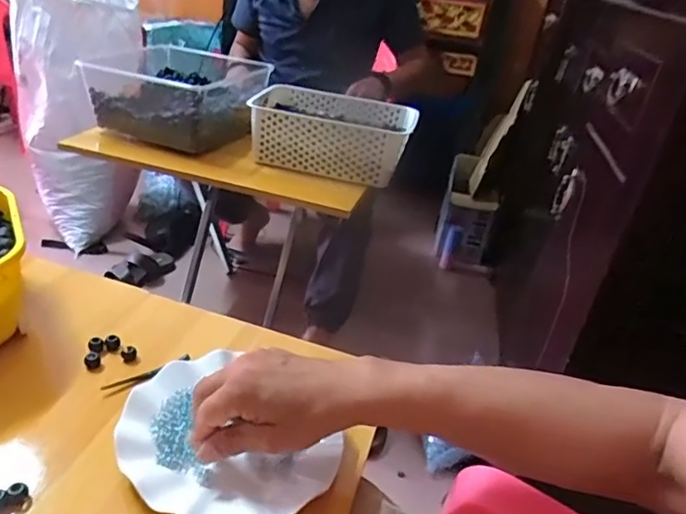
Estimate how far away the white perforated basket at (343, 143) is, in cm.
110.4
